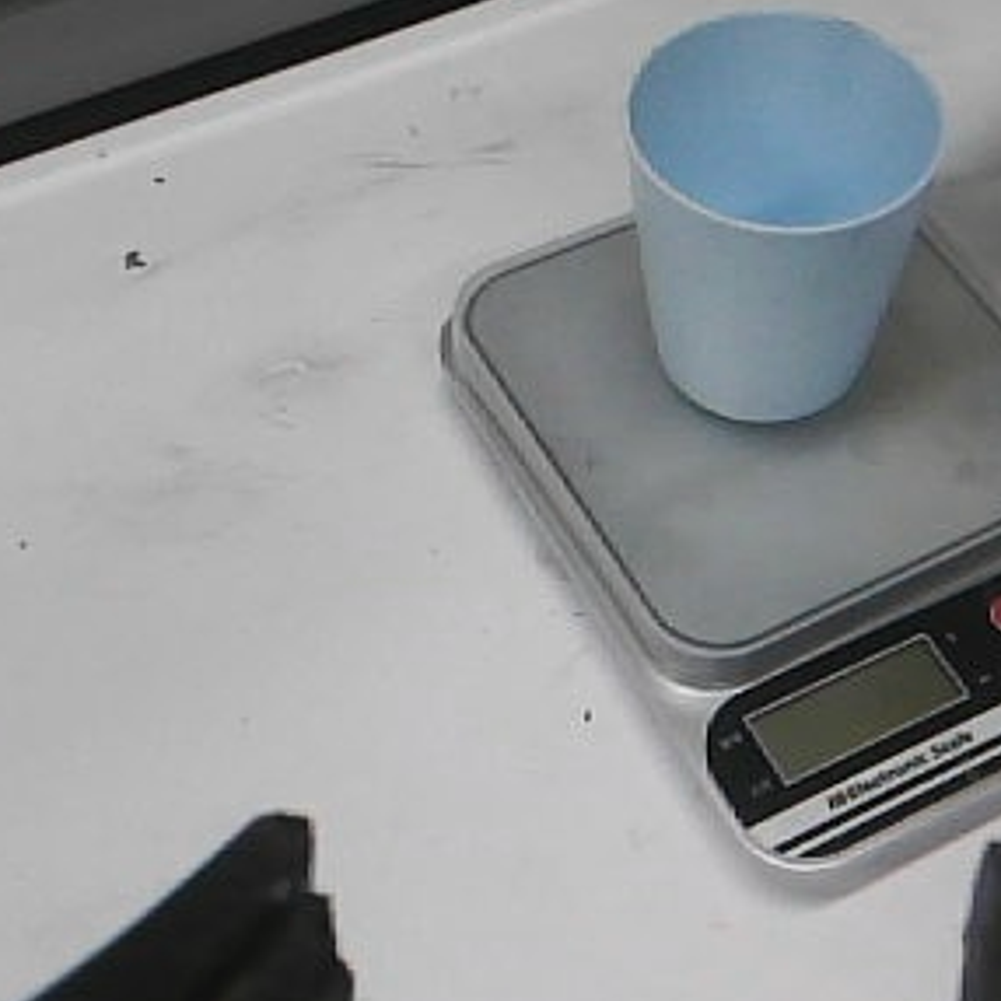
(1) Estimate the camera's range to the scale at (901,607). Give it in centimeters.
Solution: 43.7 cm
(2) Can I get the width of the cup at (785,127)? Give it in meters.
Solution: 0.065 m
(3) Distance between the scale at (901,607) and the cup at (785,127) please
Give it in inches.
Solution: 4.9 in
